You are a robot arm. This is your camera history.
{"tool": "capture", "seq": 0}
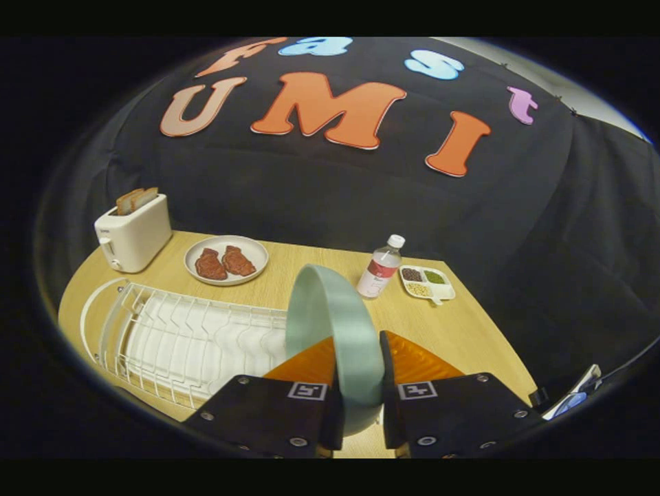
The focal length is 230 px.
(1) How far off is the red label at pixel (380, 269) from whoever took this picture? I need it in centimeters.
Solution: 40.7 centimetres
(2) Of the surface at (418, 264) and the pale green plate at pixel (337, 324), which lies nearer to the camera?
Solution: the pale green plate at pixel (337, 324)
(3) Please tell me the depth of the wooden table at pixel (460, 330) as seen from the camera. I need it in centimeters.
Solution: 41.3 centimetres
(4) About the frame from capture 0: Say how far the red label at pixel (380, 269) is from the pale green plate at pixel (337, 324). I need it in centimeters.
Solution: 31.6 centimetres
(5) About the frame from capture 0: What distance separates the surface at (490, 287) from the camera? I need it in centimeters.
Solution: 78.9 centimetres
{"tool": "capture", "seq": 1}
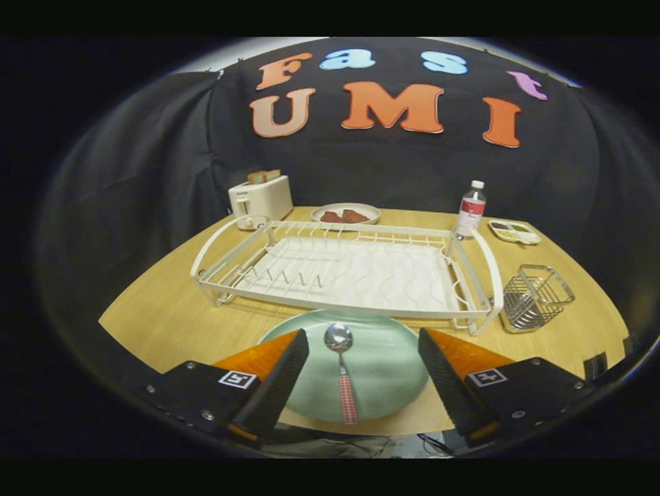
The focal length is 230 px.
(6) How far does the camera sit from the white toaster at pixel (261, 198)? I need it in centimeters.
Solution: 55.5 centimetres
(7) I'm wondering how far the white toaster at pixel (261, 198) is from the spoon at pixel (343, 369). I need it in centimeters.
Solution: 49.1 centimetres
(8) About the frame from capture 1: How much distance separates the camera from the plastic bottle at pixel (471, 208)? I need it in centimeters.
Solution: 42.8 centimetres
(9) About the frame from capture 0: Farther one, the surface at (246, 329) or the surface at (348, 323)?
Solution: the surface at (246, 329)
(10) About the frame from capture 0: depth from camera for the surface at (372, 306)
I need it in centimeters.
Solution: 45.4 centimetres
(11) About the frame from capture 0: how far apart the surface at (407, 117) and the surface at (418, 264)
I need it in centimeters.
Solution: 49.4 centimetres
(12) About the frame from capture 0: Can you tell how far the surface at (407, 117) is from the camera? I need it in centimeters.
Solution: 46.9 centimetres
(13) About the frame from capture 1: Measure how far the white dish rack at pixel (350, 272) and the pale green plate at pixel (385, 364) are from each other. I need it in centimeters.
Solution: 20.8 centimetres
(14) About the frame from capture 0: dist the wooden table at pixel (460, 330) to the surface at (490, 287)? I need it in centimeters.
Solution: 55.0 centimetres
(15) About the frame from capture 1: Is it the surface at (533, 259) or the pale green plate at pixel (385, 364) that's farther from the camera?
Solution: the surface at (533, 259)
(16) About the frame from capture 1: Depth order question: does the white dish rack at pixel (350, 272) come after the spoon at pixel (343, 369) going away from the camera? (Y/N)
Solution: Y
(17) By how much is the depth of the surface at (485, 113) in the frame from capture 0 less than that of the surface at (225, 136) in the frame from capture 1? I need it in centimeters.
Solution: 36.8 centimetres
